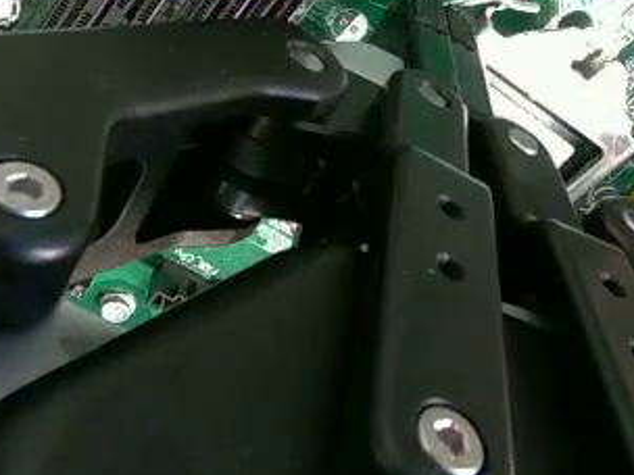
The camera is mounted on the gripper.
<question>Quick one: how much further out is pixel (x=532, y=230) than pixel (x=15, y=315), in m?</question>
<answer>Pixel (x=532, y=230) is farther by 0.030m.</answer>
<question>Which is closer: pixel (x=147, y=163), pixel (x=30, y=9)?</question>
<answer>Pixel (x=147, y=163), by the look of it.</answer>
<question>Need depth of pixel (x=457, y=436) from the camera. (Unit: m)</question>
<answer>Maybe 0.068m.</answer>
